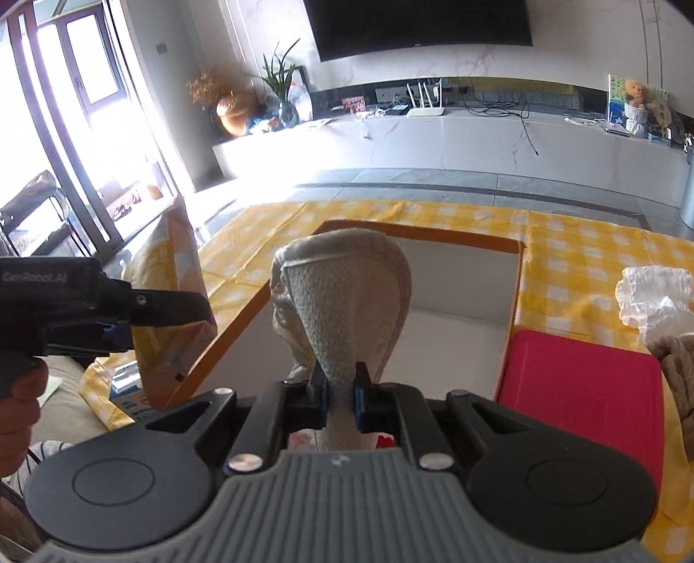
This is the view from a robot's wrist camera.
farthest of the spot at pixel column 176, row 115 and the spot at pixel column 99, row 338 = spot at pixel column 176, row 115
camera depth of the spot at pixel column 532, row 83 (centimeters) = 122
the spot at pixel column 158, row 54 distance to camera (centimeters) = 167
